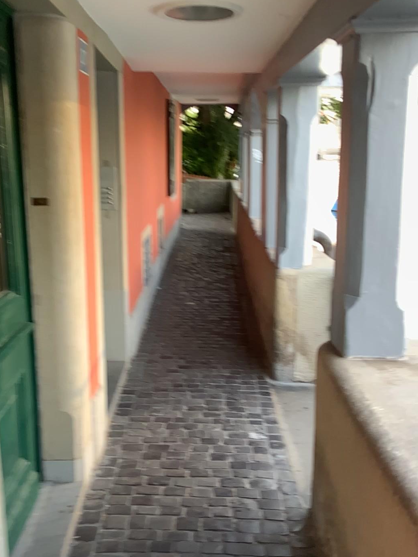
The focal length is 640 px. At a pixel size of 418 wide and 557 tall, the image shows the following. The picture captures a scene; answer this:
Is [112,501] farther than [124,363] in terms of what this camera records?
No

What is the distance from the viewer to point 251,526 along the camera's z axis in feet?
8.34

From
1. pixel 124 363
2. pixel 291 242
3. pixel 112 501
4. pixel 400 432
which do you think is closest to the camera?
pixel 400 432

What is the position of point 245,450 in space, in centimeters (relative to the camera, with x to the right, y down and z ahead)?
(19, 87, 322)

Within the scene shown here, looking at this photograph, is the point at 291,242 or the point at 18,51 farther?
the point at 291,242

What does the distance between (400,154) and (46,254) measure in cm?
140

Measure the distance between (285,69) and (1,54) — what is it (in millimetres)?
2064

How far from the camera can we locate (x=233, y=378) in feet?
14.1

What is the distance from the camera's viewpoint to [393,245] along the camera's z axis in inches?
89.0

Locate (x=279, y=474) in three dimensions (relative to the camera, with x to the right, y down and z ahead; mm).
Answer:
(329, 920, 2978)

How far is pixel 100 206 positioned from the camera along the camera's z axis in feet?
13.4

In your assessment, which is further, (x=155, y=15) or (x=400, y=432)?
(x=155, y=15)

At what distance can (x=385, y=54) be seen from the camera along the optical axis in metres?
2.14

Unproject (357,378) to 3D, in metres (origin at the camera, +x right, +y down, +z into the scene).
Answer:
(0.49, 0.33, 2.10)

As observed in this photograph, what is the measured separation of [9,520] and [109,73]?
286 cm

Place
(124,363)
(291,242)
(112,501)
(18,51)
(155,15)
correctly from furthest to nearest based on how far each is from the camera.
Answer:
(124,363) → (291,242) → (155,15) → (112,501) → (18,51)

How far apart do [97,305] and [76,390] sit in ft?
3.17

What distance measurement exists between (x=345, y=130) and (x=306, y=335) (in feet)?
6.84

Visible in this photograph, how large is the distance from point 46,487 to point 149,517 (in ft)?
1.57

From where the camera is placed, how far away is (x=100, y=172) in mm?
4066

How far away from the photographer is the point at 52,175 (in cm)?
254

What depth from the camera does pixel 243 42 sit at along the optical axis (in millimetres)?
3560

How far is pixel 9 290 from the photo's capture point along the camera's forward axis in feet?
7.73
